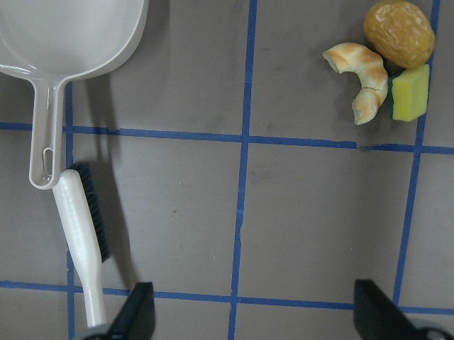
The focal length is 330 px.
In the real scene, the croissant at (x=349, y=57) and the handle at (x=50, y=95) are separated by 36 centimeters, point to point.
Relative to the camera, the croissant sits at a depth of 41 centimeters.
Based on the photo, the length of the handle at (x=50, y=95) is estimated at 13 centimeters.
